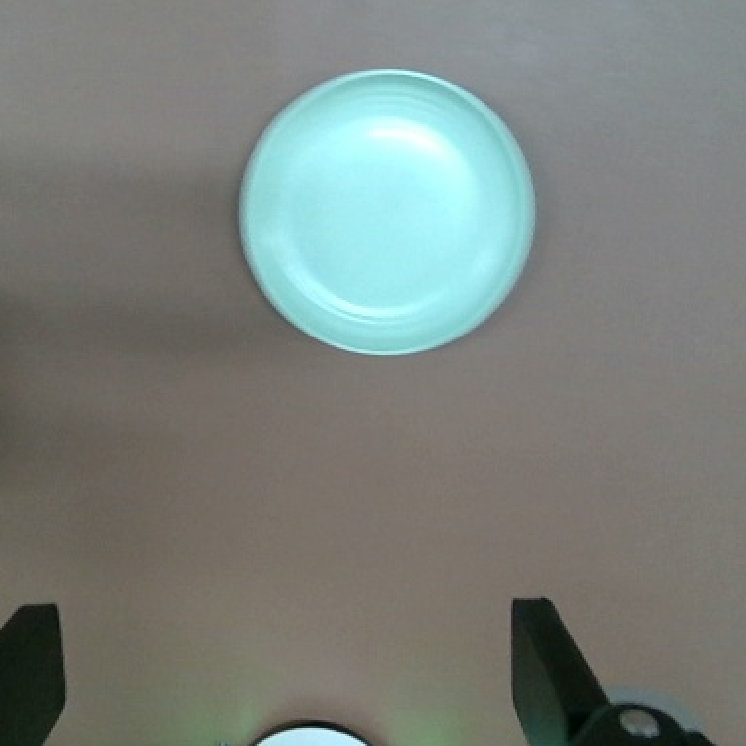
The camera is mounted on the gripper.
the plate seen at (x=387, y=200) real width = 8 inches
